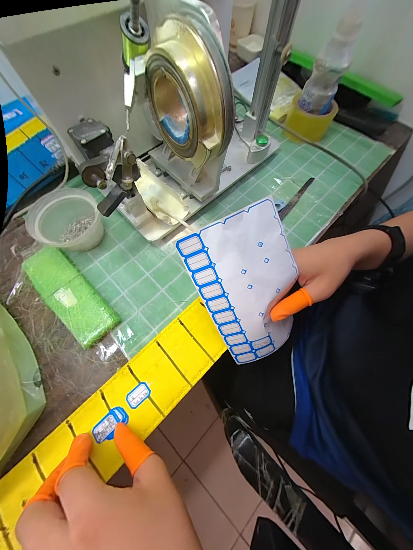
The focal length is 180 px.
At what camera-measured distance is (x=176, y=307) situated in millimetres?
275

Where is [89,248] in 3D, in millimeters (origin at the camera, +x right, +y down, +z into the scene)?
(-196, -44, 300)

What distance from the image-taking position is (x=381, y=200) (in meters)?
0.535

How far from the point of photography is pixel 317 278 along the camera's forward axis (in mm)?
211

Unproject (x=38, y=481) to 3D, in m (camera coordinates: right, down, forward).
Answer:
(-0.177, 0.217, 0.188)

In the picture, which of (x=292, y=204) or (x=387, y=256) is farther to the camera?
(x=292, y=204)

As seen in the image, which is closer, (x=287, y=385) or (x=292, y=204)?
(x=287, y=385)

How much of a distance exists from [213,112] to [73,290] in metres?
0.293

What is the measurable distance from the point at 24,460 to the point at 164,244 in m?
0.309

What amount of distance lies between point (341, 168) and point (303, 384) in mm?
436

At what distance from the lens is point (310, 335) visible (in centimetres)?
30.7

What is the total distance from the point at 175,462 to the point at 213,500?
0.624 feet

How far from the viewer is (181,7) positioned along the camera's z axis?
165mm

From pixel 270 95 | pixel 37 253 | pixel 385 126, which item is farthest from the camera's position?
pixel 385 126

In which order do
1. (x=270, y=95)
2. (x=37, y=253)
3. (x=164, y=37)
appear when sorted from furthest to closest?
(x=270, y=95) > (x=37, y=253) > (x=164, y=37)

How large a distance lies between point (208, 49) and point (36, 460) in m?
0.441

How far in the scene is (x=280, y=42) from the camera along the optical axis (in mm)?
259

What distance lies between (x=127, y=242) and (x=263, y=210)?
9.14 inches

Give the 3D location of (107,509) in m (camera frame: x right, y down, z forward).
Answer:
(-0.072, 0.171, 0.130)

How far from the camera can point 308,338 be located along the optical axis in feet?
1.007

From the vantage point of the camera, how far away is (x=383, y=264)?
272 millimetres

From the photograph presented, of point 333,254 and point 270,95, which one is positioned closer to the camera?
point 333,254

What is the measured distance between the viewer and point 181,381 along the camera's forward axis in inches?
9.08
